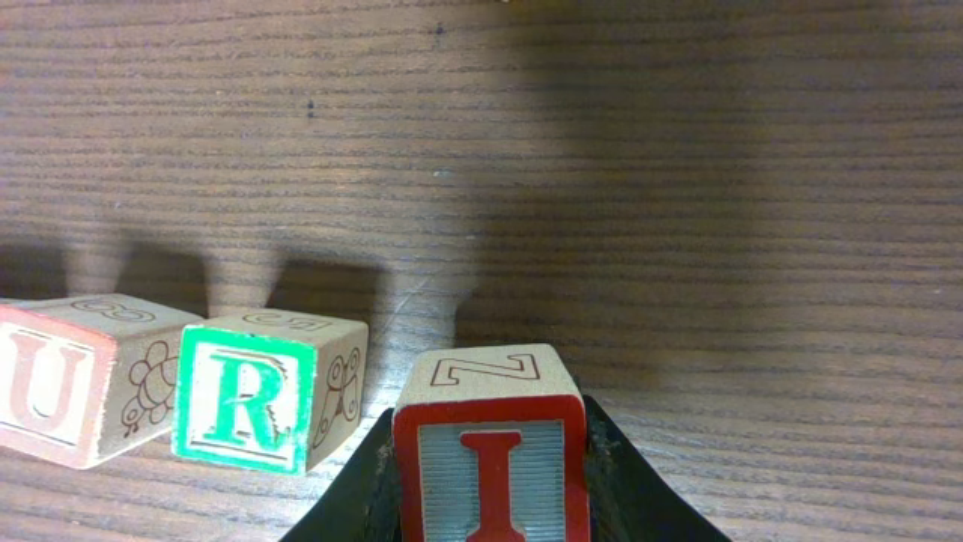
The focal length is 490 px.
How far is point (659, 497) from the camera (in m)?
0.061
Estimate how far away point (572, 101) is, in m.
0.119
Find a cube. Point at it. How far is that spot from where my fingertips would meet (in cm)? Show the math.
Where the fingertips would meet: pixel (475, 447), depth ≈ 9.5 cm
Cube: pixel (489, 411), depth ≈ 7.6 cm
Forward = object depth − fingertip depth = 7.6 − 9.5 = -1.9 cm
Right of the fingertips ≈ 0.2 cm
Down from the fingertips ≈ -1.3 cm
Straight-line distance = √(forward² + right² + down²) = √((-1.9)² + 0.2² + (-1.3)²) = 2.3 cm
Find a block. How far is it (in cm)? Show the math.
Pixel: (273, 362)
Opposite edges: (179, 379), (360, 401)
Span in the image = √((360 − 179)² + (401 − 379)²) = 182 px
Actual span ≈ 3.9 cm
Distance = focal length × actual span ÷ span in the image = 490 × 3.9 ÷ 182 = 10.5 cm
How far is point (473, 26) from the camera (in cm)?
12.1
